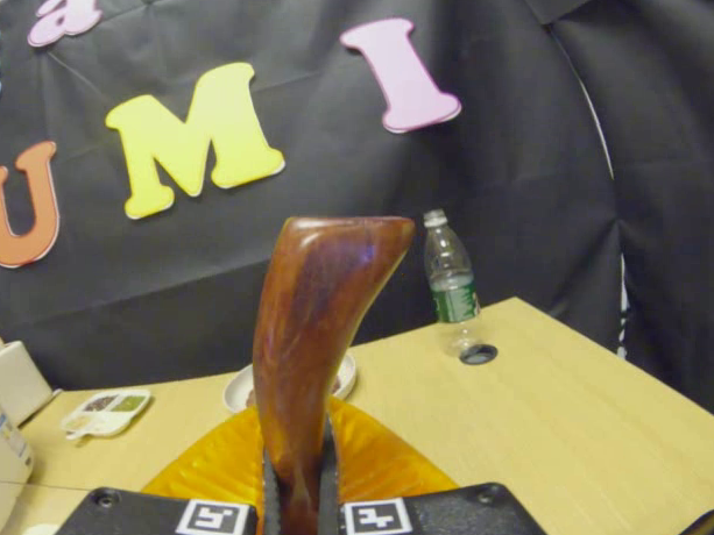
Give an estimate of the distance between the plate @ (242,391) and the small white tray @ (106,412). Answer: Straight line: 27.1 cm.
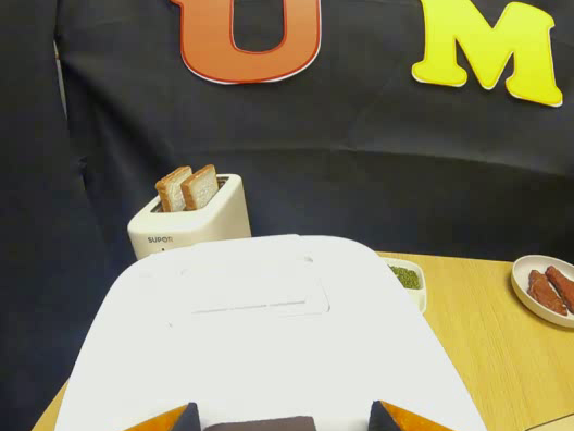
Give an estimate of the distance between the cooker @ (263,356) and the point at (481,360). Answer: Straight line: 30.9 cm.
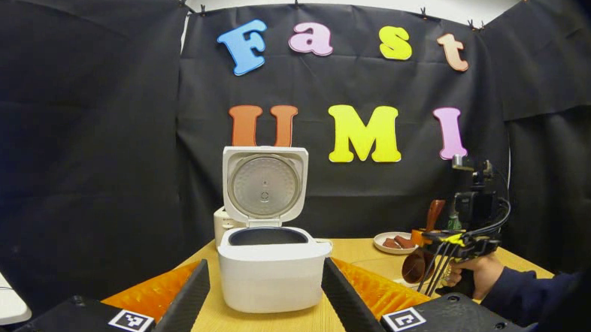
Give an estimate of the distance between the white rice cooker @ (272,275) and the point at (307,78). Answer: Straight line: 95.2 cm.
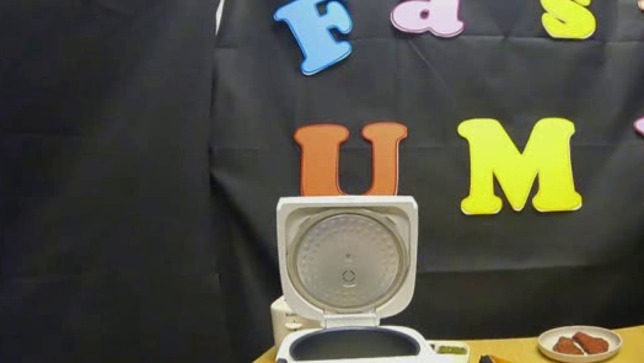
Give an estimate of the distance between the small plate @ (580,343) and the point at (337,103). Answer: Straight line: 92.2 cm.
